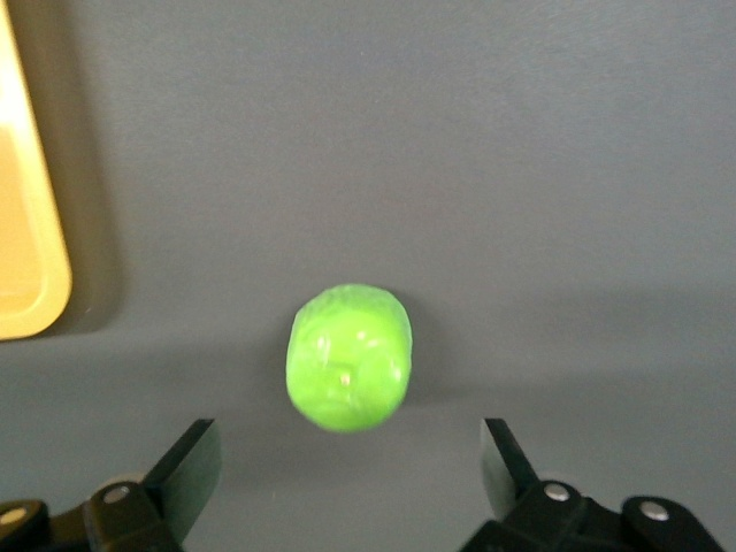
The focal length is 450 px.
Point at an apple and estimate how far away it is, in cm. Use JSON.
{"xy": [349, 359], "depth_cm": 21.5}
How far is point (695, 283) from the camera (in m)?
0.27
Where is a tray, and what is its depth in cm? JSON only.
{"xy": [23, 230], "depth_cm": 26.7}
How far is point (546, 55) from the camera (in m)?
0.25
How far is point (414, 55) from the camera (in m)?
0.25
